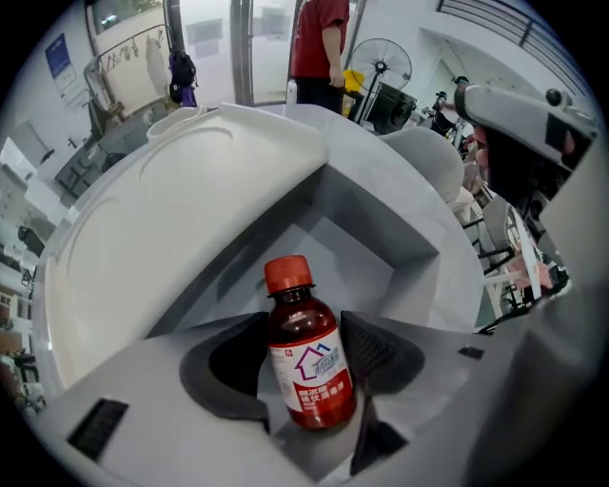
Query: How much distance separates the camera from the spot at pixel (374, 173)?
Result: It's roughly 21.0 centimeters from the lens.
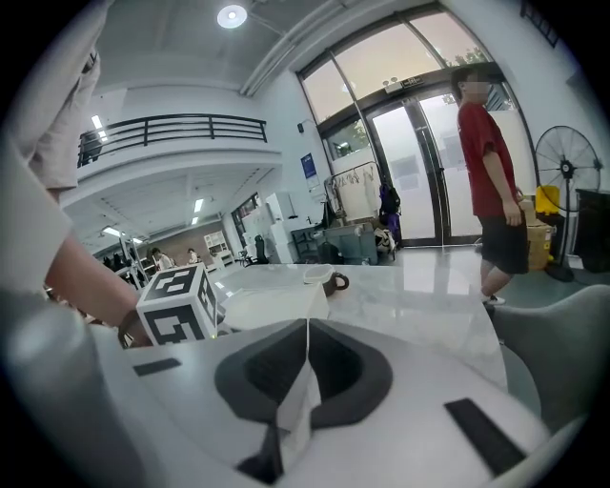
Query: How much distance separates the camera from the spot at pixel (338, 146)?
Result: It's roughly 244.1 centimeters from the lens.
